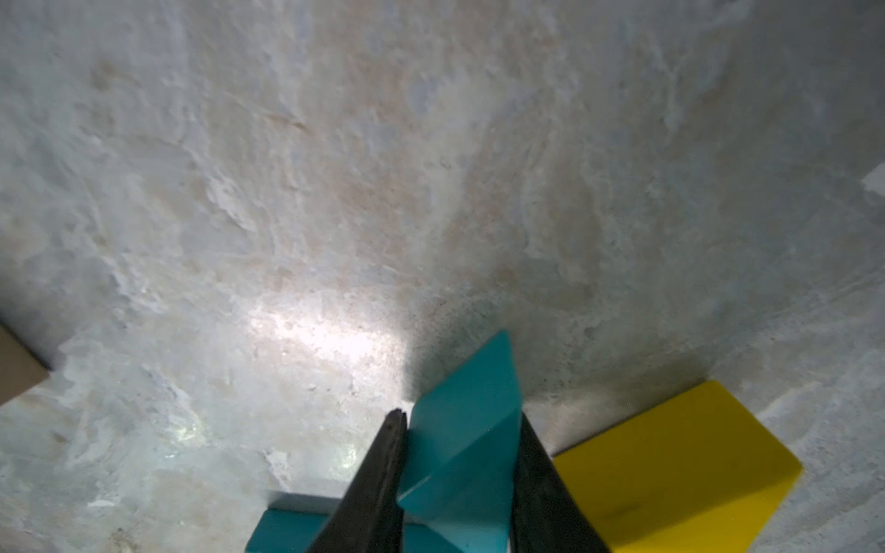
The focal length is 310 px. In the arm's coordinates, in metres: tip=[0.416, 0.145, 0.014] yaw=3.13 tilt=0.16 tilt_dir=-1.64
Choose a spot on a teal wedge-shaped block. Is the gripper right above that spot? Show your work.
Teal wedge-shaped block: at (456, 485)
Where the gripper would land: (452, 451)
Offset right in the picture ≈ 0.001 m
Offset up in the picture ≈ 0.008 m (as if seen from straight overhead; perspective puts the point's pixel below the landing spot)
Picture right, in the arm's axes = (cos(yaw), sin(yaw)) = (cos(3.13), sin(3.13)) = (-1.000, 0.012)
Picture up, in the arm's axes = (-sin(yaw), cos(yaw)) = (-0.012, -1.000)
Move = offset right × picture right + offset up × picture up = 0.001 × (-1.000, 0.012) + 0.008 × (-0.012, -1.000) = (-0.001, -0.008) m
Target = tip + move = (0.416, 0.145) + (-0.001, -0.008) = (0.415, 0.137) m
Distance to move = √((-0.001)² + (-0.008)²) = 0.008 m
Lined up (within 0.02 m)? 0.008 < 0.02, so yes
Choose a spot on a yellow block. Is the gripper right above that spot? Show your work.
Yellow block: at (680, 480)
Where the gripper would land: (452, 451)
Offset right in the picture ≈ 0.060 m
Offset up in the picture ≈ 0.005 m (as if seen from straight overhead; perspective puts the point's pixel below the landing spot)
Picture right, in the arm's axes = (cos(yaw), sin(yaw)) = (cos(3.13), sin(3.13)) = (-1.000, 0.012)
Picture up, in the arm's axes = (-sin(yaw), cos(yaw)) = (-0.012, -1.000)
Move = offset right × picture right + offset up × picture up = 0.060 × (-1.000, 0.012) + 0.005 × (-0.012, -1.000) = (-0.060, -0.004) m
Target = tip + move = (0.416, 0.145) + (-0.060, -0.004) = (0.356, 0.141) m
Distance to move = √((-0.060)² + (-0.004)²) = 0.060 m
Lined up (within 0.02 m)? 0.060 ≥ 0.02, so no
